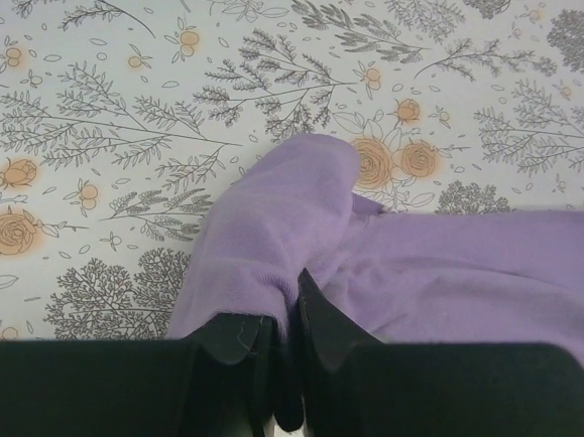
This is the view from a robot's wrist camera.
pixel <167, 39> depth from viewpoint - 28.4 centimeters.
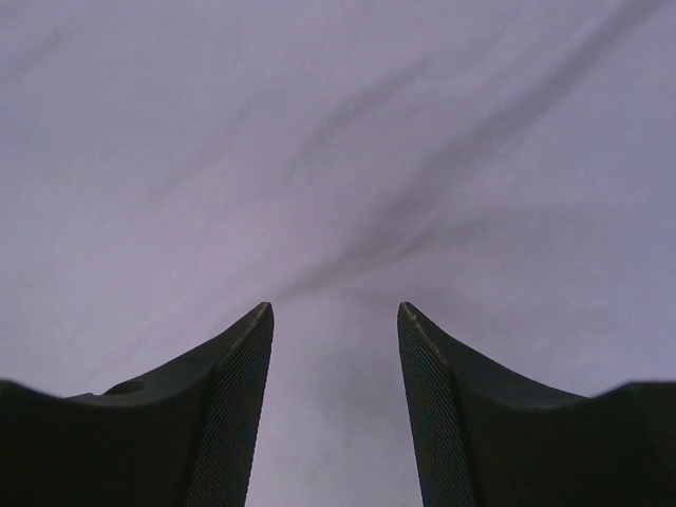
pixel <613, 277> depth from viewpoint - 18.8 centimeters.
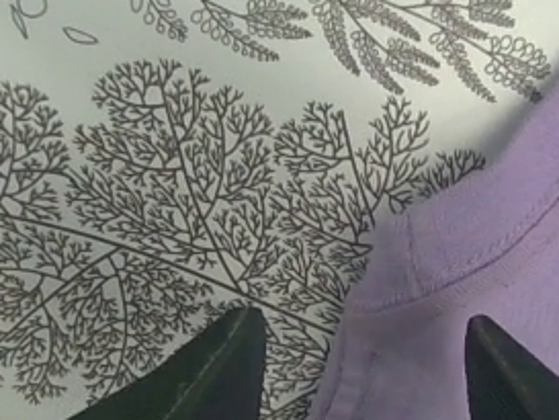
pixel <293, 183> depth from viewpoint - 16.6 centimeters.
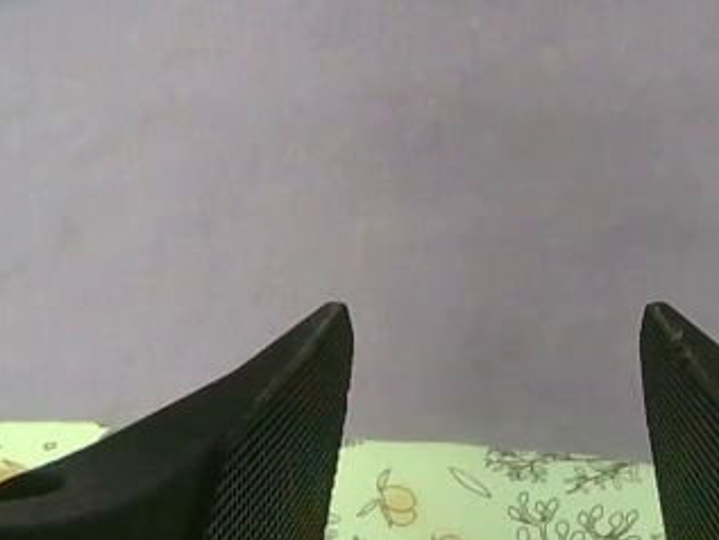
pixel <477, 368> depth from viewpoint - 22.9 centimeters.
